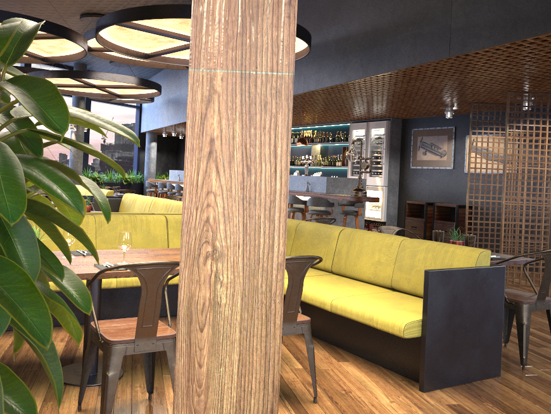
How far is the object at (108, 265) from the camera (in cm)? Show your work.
Opposite edges: (94, 267), (125, 265)
True size ≈ 18.6 cm
Size in pixels = √((125 - 94)² + (267 - 265)²) = 31 px
Focal length ≈ 560 px
Distance = focal length × true size / size in pixels = 560 × 18.6 / 31 = 336.0 cm
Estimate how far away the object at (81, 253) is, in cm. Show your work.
Opposite edges: (70, 253), (90, 253)
True size ≈ 14.0 cm
Size in pixels = 90 - 70 = 20 px
Distance = focal length × true size / size in pixels = 560 × 14.0 / 20 = 392.0 cm
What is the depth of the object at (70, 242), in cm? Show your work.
Opposite edges: (63, 230), (70, 250)
True size ≈ 14.2 cm
Size in pixels = √((70 - 63)² + (250 - 230)²) = 21 px
Distance = focal length × true size / size in pixels = 560 × 14.2 / 21 = 378.7 cm
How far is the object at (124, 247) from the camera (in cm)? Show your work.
Opposite edges: (126, 231), (121, 264)
True size ≈ 21.6 cm
Size in pixels = √((126 - 121)² + (264 - 231)²) = 33 px
Distance = focal length × true size / size in pixels = 560 × 21.6 / 33 = 366.5 cm
